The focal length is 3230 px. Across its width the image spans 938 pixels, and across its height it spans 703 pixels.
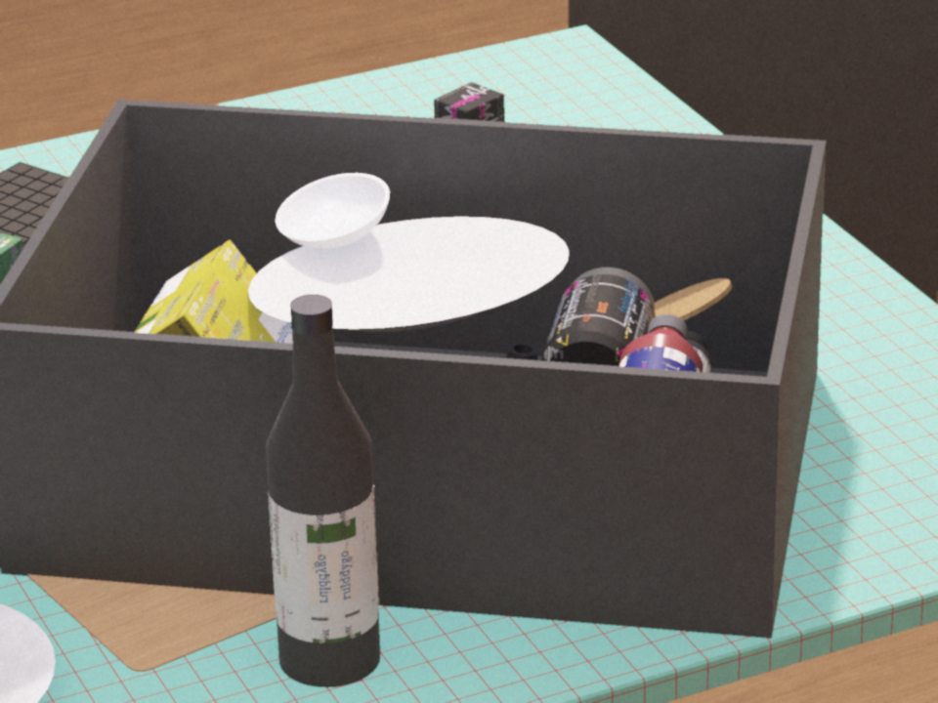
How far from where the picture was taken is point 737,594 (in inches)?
94.44

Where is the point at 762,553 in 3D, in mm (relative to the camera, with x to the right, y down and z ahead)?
(216, 149, 2377)

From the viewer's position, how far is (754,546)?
237.5 centimetres

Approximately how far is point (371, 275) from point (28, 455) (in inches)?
13.19

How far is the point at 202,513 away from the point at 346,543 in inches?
6.99

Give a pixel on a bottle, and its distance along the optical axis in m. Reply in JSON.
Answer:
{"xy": [321, 516], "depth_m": 2.297}

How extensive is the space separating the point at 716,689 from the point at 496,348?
1.182 meters

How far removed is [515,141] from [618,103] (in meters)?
0.557

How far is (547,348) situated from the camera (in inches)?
98.68

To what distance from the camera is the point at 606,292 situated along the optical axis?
8.359 ft

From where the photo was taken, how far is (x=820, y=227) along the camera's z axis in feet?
8.693

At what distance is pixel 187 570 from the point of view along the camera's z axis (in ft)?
8.131

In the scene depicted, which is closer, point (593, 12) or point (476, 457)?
point (476, 457)

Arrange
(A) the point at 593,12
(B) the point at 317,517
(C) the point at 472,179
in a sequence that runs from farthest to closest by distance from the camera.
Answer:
1. (A) the point at 593,12
2. (C) the point at 472,179
3. (B) the point at 317,517

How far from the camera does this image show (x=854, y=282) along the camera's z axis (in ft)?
9.488

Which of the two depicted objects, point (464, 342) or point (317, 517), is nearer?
point (317, 517)

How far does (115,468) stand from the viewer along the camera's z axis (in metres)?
2.443

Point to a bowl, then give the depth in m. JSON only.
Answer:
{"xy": [333, 210], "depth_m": 2.680}

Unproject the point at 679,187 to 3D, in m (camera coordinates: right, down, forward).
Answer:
(0.175, -0.136, 2.679)
